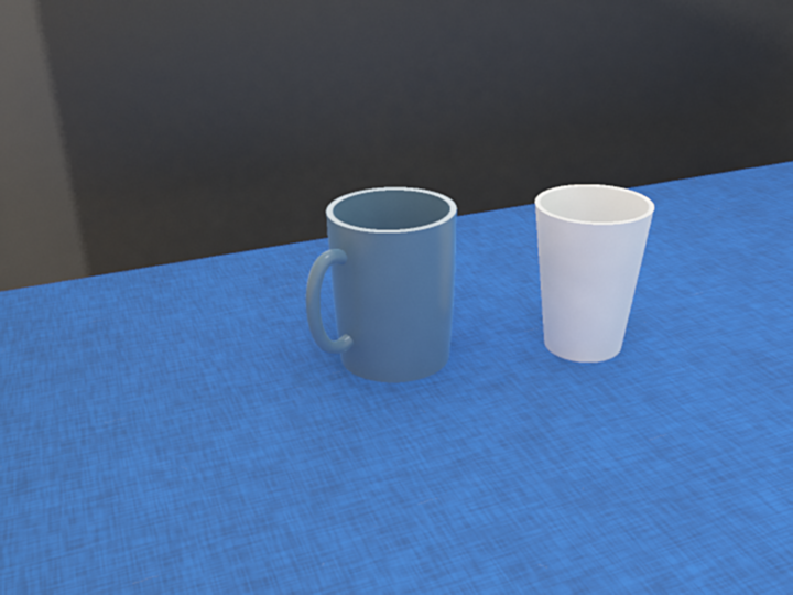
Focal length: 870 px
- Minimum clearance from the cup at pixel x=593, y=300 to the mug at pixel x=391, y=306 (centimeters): 5.8
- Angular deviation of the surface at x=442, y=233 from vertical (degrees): 0
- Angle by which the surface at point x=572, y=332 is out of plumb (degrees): 6
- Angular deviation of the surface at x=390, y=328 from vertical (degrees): 3
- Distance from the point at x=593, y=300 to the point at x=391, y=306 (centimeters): 14.5
